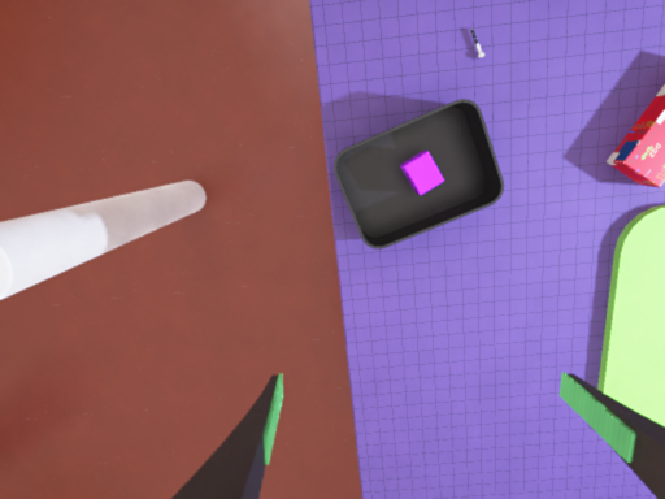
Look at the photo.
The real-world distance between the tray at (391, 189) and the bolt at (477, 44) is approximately 17.0 cm.
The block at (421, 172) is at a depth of 42.6 cm.
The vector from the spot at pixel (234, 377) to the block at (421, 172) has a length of 108.7 cm.
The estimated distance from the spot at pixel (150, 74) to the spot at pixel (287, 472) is 130.8 cm.
